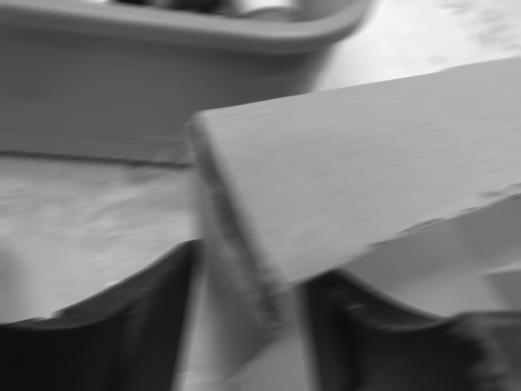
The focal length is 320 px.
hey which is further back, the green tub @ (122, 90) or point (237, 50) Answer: The green tub @ (122, 90)
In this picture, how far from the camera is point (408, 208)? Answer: About 9.9 centimeters
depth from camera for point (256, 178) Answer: About 9.9 centimeters
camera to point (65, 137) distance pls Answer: About 23.2 centimeters
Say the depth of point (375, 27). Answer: About 45.6 centimeters
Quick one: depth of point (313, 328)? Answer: About 11.3 centimeters
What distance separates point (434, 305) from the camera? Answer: About 27.5 centimeters
